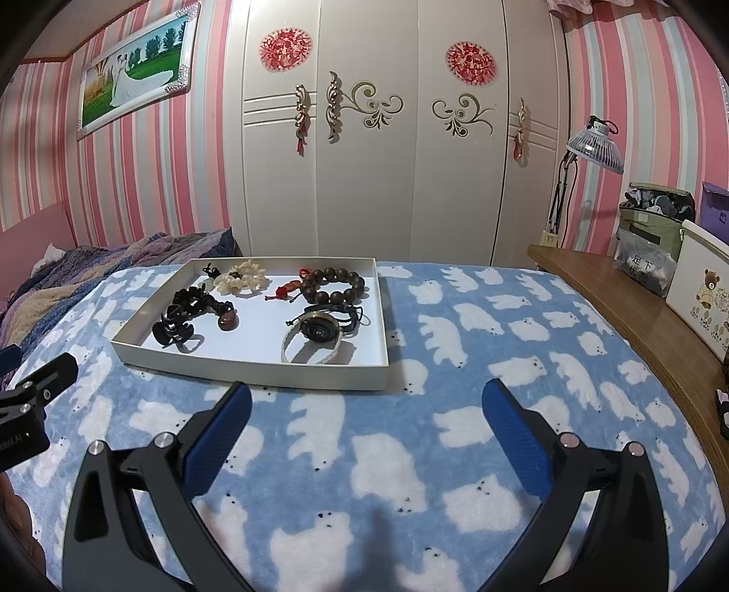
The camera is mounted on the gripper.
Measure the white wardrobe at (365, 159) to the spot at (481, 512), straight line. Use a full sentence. Measured in 3D, the distance from the white wardrobe at (365, 159) to the spot at (481, 512) is 113.2 cm.
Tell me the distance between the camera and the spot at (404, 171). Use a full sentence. Seen from the camera, the spot at (404, 171) lies at a depth of 105.5 cm.
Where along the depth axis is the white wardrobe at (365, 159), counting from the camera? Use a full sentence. The distance from the camera to the white wardrobe at (365, 159) is 102.2 cm.
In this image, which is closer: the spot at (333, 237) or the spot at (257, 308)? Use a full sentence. Of the spot at (257, 308) and the spot at (333, 237), the one nearer the lens is the spot at (257, 308).
